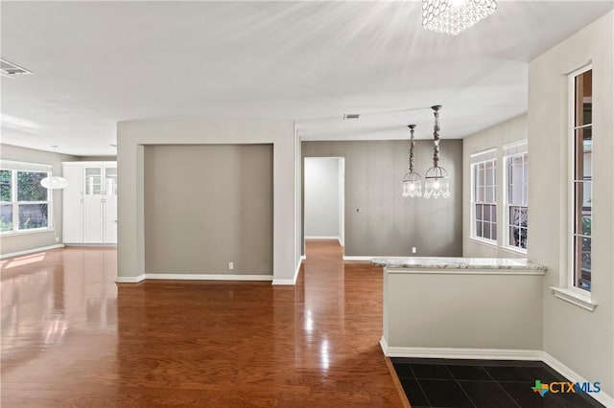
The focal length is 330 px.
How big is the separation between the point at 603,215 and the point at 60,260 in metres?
8.91

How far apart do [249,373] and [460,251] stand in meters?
5.76

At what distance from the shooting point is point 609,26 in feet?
7.07

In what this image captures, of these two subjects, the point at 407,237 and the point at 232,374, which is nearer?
the point at 232,374

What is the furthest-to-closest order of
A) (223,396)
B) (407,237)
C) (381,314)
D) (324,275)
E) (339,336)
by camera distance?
(407,237) → (324,275) → (381,314) → (339,336) → (223,396)

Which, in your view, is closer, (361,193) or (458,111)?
(458,111)

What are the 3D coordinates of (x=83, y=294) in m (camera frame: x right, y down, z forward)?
(-3.17, 1.29, 4.71)

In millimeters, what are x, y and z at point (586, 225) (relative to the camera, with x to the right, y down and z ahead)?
(2089, 161, 2471)

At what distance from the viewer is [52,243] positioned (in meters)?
8.68

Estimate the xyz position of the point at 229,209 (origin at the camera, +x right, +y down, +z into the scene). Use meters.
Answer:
(-1.27, 0.09, 5.45)

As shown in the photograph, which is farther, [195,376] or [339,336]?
[339,336]

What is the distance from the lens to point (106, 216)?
904 cm

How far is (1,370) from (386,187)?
6347 millimetres

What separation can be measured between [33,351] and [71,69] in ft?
8.52

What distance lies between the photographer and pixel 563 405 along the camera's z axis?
2.20 m

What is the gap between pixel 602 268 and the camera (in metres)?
2.22

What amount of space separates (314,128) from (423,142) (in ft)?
8.79

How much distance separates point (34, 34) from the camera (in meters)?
2.41

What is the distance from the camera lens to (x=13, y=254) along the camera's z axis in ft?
24.7

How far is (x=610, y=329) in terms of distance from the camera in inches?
84.4

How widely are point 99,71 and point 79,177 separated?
7254mm

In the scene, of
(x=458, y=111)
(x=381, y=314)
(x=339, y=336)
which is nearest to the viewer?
(x=339, y=336)

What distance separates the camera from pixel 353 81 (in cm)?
342
